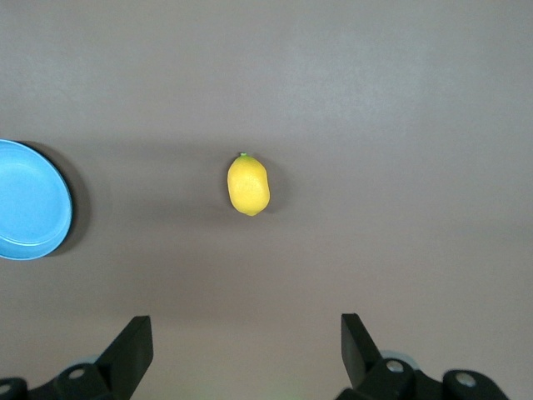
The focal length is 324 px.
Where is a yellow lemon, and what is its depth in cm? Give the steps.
Position in the image: (248, 185)
Opposite edges: (243, 152), (252, 216)
Apparent span = sqrt((252 - 243)^2 + (216 - 152)^2) = 65 px
Actual span ≈ 9.6 cm
Distance = focal length * actual span / apparent span = 324 * 9.6 / 65 = 47.9 cm
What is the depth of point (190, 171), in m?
0.51
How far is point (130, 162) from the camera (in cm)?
51.1
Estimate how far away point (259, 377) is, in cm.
61.1
